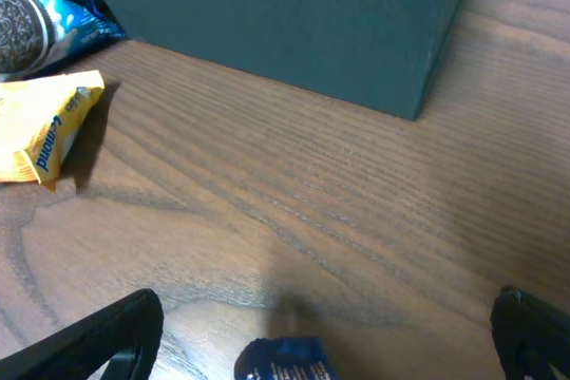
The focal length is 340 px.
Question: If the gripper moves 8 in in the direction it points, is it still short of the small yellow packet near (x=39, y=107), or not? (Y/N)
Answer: N

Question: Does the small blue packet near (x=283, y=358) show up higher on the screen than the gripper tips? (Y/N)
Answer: N.

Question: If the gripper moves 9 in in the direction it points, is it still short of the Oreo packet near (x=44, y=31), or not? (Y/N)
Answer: N

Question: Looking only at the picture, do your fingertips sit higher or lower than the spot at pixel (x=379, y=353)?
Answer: The fingertips are higher in the picture.

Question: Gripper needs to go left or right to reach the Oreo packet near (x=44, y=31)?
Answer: Left, that's it.

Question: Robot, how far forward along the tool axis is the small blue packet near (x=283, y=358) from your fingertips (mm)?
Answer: 11 mm or so.

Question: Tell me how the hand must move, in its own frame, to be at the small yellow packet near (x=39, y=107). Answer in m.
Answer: In the end effector's own frame, reaching the small yellow packet near (x=39, y=107) takes a move of 0.15 m to the left, 0.04 m up and 0.10 m forward.

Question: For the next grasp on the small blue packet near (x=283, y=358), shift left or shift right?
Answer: Left!

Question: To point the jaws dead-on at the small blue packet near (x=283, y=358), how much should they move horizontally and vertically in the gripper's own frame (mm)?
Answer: To center the small blue packet near (x=283, y=358) on the tool axis, the gripper moves 14 mm to the left and 31 mm down.

